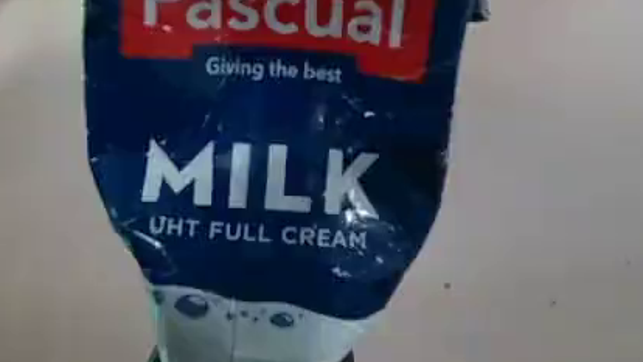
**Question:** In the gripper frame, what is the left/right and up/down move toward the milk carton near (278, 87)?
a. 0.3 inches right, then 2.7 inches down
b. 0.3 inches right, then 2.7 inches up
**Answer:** b

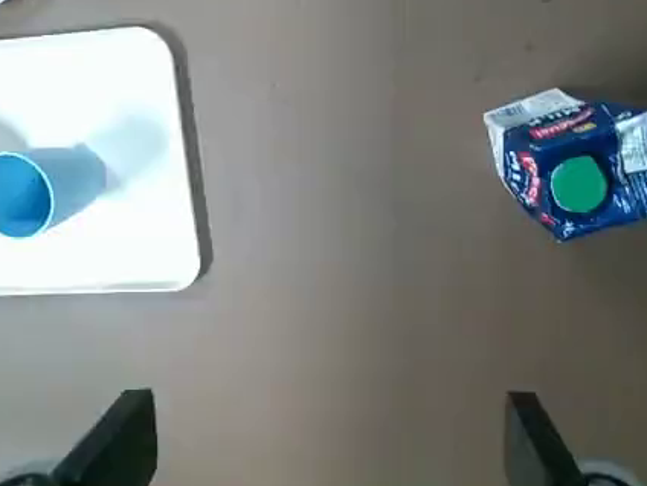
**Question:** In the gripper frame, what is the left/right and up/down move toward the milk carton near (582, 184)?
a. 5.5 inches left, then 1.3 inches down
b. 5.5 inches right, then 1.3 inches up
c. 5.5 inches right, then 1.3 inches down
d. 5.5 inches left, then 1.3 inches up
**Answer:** b

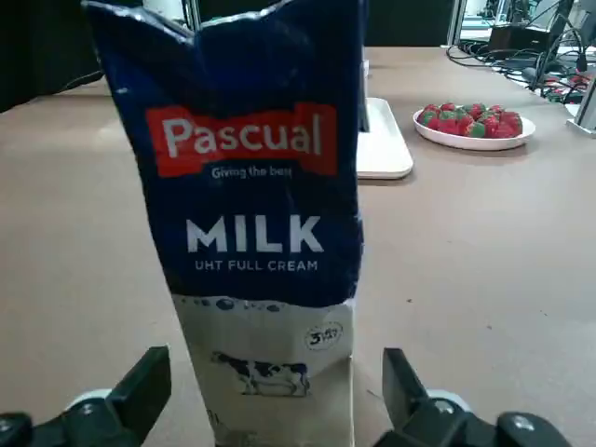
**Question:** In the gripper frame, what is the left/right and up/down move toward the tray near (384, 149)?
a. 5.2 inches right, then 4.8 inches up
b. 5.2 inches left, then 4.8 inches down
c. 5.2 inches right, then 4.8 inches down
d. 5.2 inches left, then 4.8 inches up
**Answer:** a

